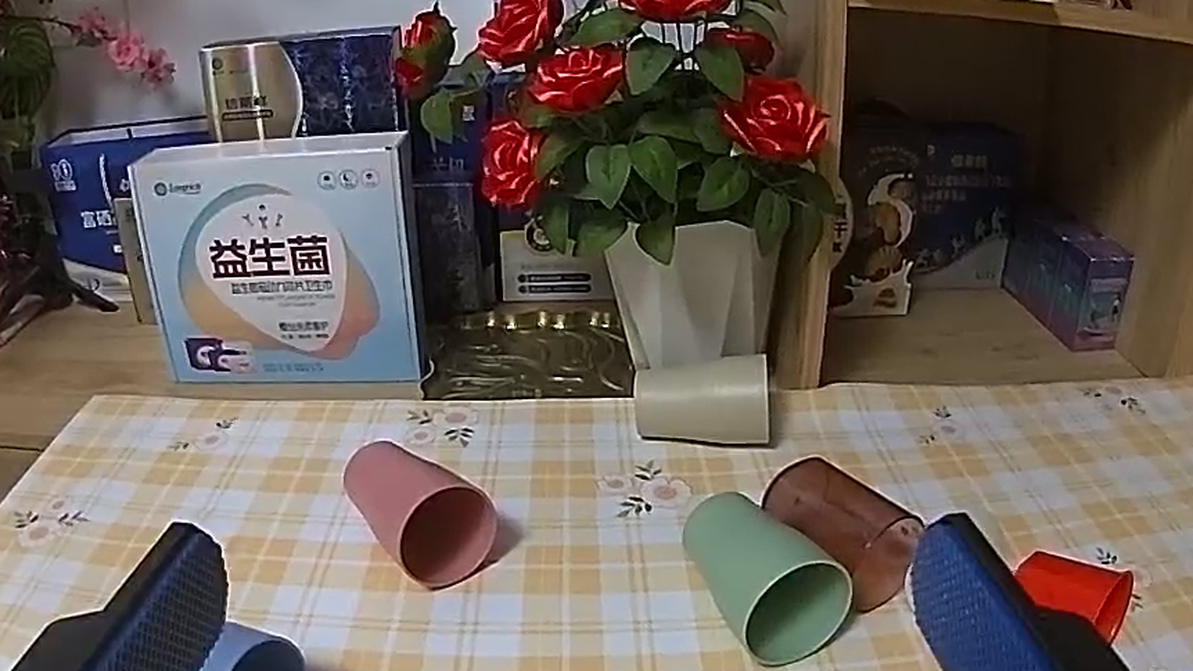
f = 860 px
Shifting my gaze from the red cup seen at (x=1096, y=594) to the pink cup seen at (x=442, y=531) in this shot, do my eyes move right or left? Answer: left
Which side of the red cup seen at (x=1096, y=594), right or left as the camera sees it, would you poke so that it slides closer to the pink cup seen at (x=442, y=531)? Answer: right
